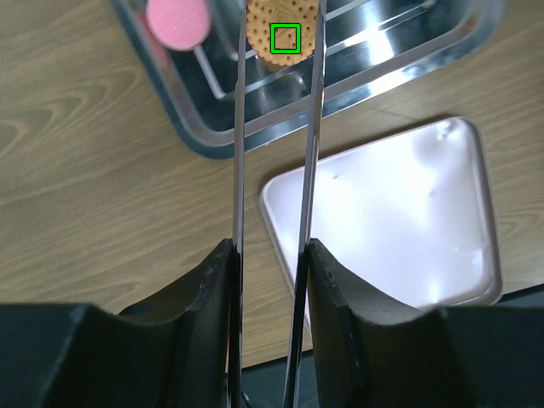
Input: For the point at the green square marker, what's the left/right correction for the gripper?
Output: It's 0.8 cm to the right.
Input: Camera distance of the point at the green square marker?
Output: It's roughly 19.6 cm from the lens.
